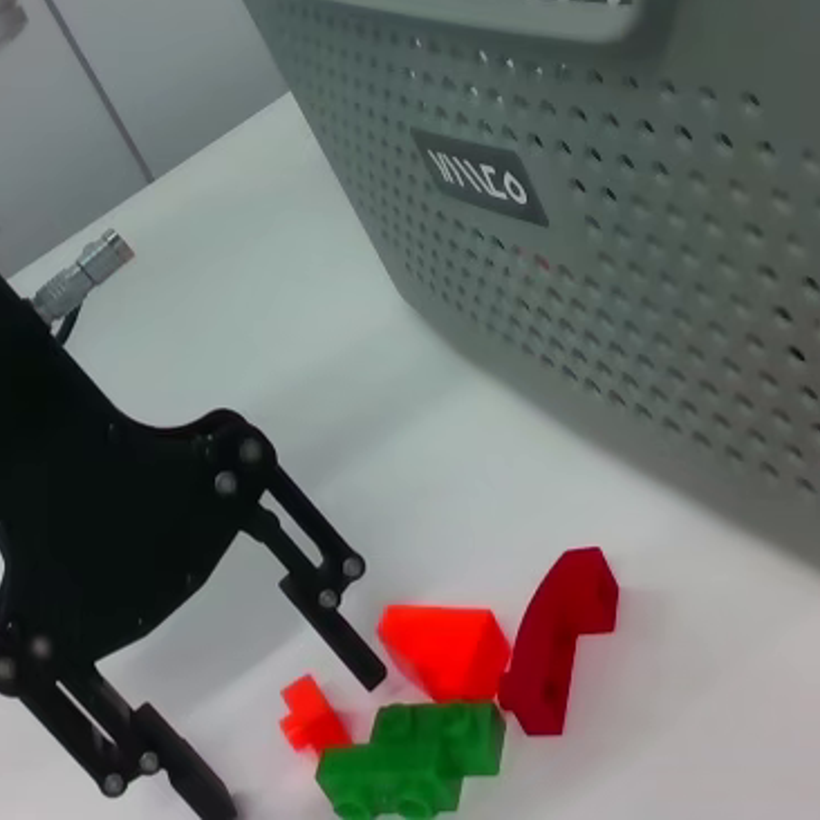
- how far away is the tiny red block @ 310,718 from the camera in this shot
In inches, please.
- roughly 14.1 inches
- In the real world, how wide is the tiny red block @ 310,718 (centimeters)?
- roughly 1.4 centimeters
